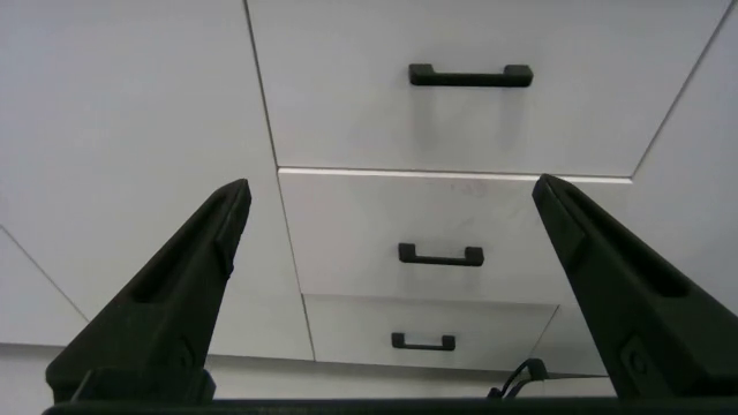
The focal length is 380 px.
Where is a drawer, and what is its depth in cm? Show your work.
Location: (611, 51)
Endpoints: (264, 88), (679, 88)
Span in pixels = 679 − 264 = 415 px
Real span ≈ 36.4 cm
Distance = focal length × real span / span in pixels = 380 × 36.4 / 415 = 33.3 cm
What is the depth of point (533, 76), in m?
0.306
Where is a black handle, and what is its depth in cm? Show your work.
Location: (516, 76)
Endpoints: (409, 74), (532, 76)
Span in pixels = √((532 − 409)² + (76 − 74)²) = 123 px
Real span ≈ 9.9 cm
Distance = focal length × real span / span in pixels = 380 × 9.9 / 123 = 30.6 cm
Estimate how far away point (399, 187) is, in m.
0.399
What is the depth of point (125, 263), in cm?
49.8
